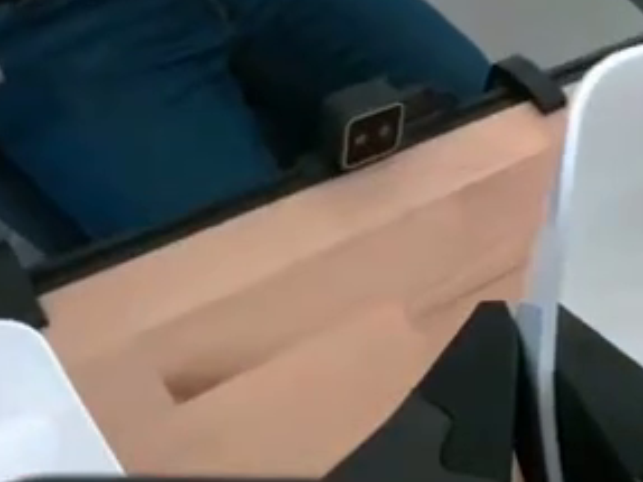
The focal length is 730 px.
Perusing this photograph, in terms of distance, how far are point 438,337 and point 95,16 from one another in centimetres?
48.7

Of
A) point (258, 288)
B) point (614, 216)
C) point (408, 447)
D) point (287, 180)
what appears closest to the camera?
point (408, 447)

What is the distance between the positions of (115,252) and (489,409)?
393 millimetres

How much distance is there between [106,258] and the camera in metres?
0.439

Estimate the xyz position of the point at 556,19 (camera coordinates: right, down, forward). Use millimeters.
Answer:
(648, -614, 1914)

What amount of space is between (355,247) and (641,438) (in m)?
0.392

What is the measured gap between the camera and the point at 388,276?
1.454 ft

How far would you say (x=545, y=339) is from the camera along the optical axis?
0.086 metres

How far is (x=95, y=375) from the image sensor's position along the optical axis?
398mm

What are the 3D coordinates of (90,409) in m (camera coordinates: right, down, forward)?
(-0.112, 0.083, 0.389)

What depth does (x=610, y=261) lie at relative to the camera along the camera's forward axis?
0.156m

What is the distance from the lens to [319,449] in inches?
15.01

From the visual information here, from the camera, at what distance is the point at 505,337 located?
8.8 cm

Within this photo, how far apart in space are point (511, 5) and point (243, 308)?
1745mm

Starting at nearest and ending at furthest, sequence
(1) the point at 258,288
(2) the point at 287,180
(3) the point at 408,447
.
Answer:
(3) the point at 408,447 < (1) the point at 258,288 < (2) the point at 287,180

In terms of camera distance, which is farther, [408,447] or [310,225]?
[310,225]

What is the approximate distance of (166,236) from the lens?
44.9 cm

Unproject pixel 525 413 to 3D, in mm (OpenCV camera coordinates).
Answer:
(25, 21, 88)

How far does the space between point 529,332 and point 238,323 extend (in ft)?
1.111

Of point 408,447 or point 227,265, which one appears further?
point 227,265

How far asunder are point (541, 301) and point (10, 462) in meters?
0.337

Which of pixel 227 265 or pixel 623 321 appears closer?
pixel 623 321

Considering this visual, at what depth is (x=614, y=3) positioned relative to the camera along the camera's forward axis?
6.501 ft
